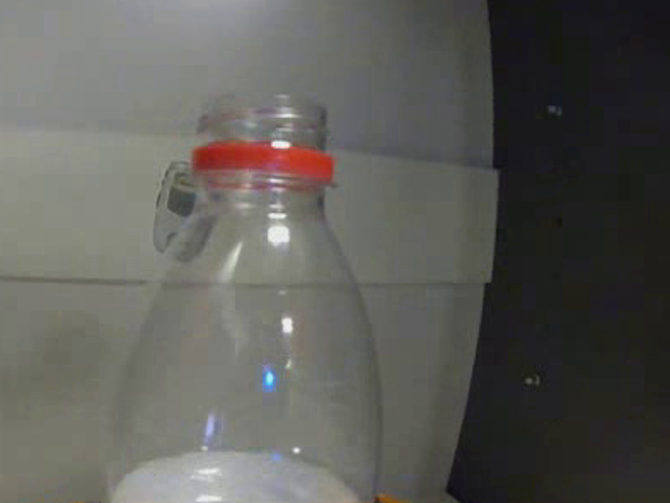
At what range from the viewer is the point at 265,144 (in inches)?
4.14

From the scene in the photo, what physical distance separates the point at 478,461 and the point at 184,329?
0.28 meters

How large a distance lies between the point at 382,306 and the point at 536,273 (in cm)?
9.0

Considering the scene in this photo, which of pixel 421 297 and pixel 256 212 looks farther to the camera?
pixel 421 297

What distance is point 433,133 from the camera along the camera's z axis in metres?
0.31

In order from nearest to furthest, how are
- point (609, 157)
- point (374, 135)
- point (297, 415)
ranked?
1. point (297, 415)
2. point (609, 157)
3. point (374, 135)

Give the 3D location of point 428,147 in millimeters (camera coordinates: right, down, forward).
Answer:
(55, -67, 305)

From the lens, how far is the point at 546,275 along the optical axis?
287 mm

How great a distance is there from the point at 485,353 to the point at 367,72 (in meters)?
0.20

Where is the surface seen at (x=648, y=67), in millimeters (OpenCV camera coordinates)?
(154, -96, 216)

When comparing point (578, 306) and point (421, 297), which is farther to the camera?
point (421, 297)

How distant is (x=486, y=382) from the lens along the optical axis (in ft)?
1.06

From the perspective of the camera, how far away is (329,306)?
111 mm

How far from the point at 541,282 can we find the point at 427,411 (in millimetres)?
114

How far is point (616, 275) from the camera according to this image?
0.24 metres

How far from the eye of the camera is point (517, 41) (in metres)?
0.30

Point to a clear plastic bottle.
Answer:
[241, 430]

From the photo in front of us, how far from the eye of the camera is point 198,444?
10.0 centimetres
